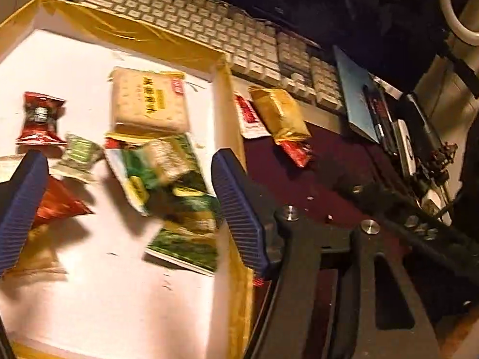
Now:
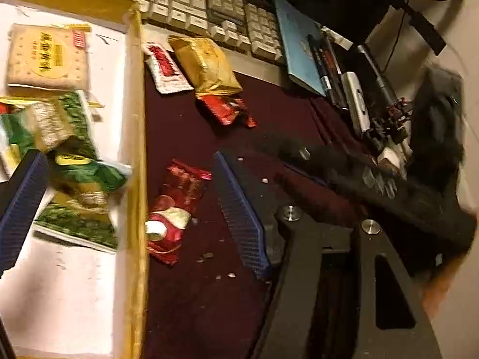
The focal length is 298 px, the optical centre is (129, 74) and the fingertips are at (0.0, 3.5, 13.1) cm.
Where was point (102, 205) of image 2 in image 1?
[213, 231]
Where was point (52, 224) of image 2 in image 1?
[163, 248]
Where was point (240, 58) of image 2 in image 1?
[307, 108]
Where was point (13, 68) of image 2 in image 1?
[121, 108]
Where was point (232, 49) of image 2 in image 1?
[300, 99]
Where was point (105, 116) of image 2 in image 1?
[204, 155]
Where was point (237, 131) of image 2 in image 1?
[305, 173]
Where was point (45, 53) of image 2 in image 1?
[149, 96]
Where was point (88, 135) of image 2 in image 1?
[200, 171]
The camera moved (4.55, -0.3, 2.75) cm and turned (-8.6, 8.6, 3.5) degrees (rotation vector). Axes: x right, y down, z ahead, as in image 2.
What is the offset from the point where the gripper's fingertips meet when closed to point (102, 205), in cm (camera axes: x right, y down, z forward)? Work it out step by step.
Same point in image 1: (213, 231)
Lens distortion: too large to triangulate
Depth by eye ≈ 14.9 cm
Right of the camera ≈ -1.5 cm
Down from the camera ≈ 7.0 cm
Offset = (right, down, depth) - fingertips = (-1.5, 7.0, 14.9) - (0.0, 3.5, 13.1) = (-1.5, 3.5, 1.8) cm
If I closed now, would that point be between the fingertips? no
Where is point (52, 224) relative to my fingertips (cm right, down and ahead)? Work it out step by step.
Same point in image 1: (163, 248)
Lens distortion: too large to triangulate
Depth by eye ≈ 14.9 cm
Right of the camera ≈ -4.4 cm
Down from the camera ≈ 8.5 cm
Offset = (right, down, depth) - fingertips = (-4.4, 8.5, 14.9) - (0.0, 3.5, 13.1) = (-4.4, 5.0, 1.8) cm
If I closed now, would that point be between the fingertips? no
